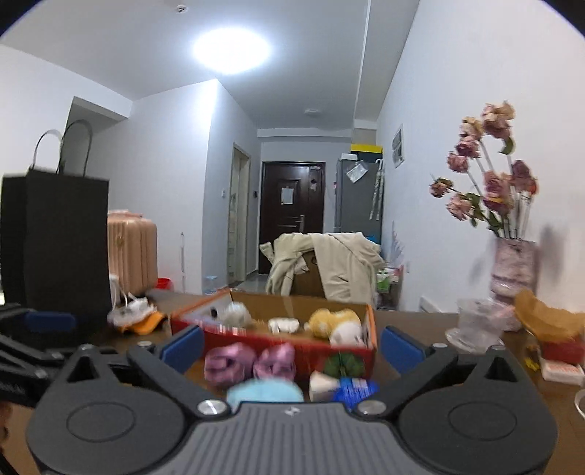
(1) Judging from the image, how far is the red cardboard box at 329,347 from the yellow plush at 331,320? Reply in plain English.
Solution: The vector from the red cardboard box at 329,347 to the yellow plush at 331,320 has a length of 16.8 centimetres.
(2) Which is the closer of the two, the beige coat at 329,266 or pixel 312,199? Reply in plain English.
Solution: Of the beige coat at 329,266 and pixel 312,199, the lower depth value goes to the beige coat at 329,266.
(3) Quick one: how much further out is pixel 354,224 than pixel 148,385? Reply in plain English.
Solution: The distance from the camera to pixel 354,224 exceeds that to pixel 148,385 by 306.5 centimetres.
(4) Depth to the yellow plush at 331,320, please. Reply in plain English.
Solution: Looking through the camera, the yellow plush at 331,320 is about 52.3 centimetres away.
